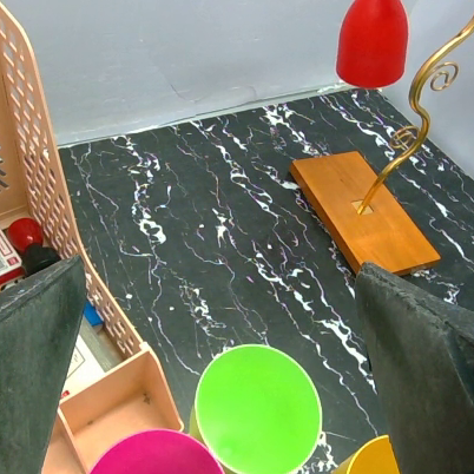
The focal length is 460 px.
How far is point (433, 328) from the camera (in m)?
0.09
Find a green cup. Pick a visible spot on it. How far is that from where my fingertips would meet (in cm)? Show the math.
Where the fingertips would meet: pixel (218, 274), depth ≈ 14.9 cm
Green cup: pixel (257, 407), depth ≈ 31.6 cm
Forward = object depth − fingertip depth = 31.6 − 14.9 = 16.7 cm
Right of the fingertips ≈ 2.5 cm
Down from the fingertips ≈ 11.3 cm
Straight-line distance = √(forward² + right² + down²) = √(16.7² + 2.5² + 11.3²) = 20.3 cm
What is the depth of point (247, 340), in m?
0.50
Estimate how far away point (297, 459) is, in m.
0.28
